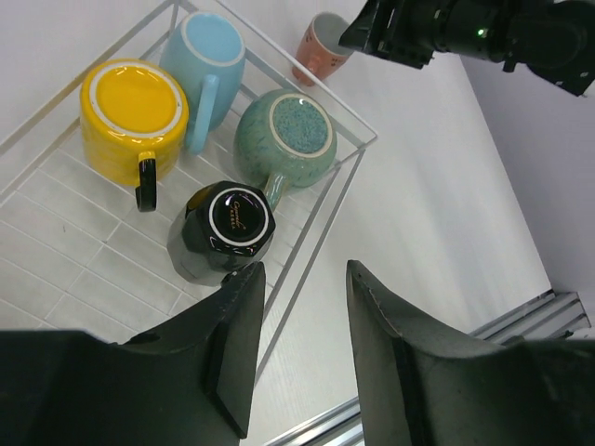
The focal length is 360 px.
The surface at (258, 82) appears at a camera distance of 51.1 cm.
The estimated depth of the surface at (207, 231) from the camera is 26.4 cm.
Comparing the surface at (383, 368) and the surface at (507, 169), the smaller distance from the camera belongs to the surface at (383, 368).
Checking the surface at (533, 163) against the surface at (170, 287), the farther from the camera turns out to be the surface at (533, 163).
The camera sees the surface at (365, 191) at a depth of 54.4 cm.
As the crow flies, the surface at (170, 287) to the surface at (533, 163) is 72.0 cm.
